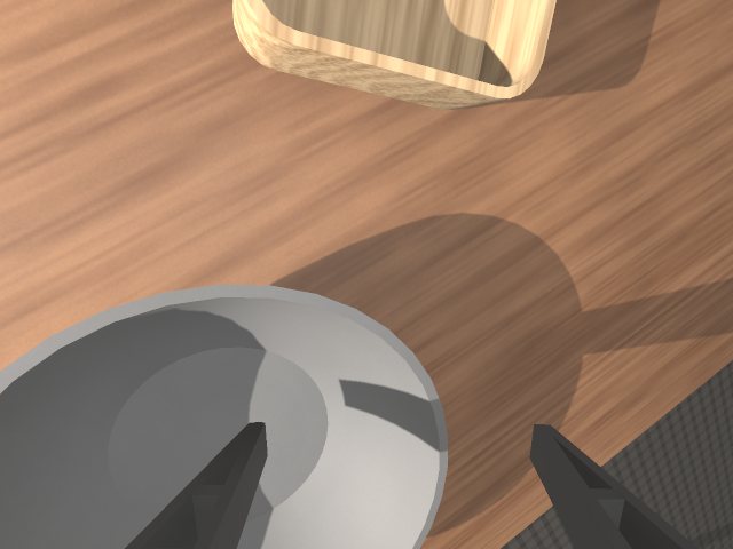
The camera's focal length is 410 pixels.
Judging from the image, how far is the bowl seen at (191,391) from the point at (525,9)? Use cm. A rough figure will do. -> It's about 15 cm.
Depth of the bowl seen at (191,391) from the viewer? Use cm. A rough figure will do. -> It's roughly 13 cm from the lens.
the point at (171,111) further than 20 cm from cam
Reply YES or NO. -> NO
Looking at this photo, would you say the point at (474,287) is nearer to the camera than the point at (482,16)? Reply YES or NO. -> NO
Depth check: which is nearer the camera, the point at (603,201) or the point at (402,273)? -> The point at (402,273) is closest.
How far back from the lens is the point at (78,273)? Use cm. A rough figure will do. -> Its depth is about 11 cm.
